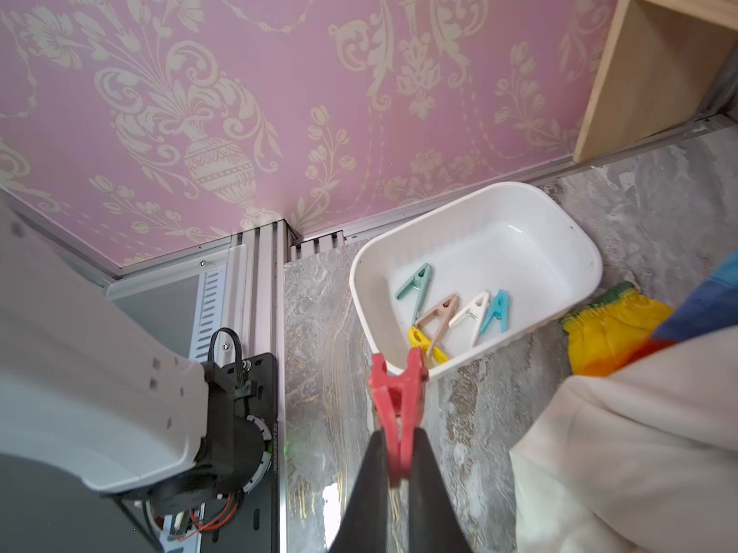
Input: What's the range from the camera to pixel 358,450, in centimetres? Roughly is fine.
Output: 32 cm
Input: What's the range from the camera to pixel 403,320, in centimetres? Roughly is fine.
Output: 38 cm
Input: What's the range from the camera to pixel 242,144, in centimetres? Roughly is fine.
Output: 41 cm
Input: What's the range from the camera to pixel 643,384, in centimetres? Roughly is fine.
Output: 17 cm
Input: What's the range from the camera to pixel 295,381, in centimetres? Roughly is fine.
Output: 38 cm
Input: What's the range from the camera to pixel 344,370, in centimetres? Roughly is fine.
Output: 37 cm
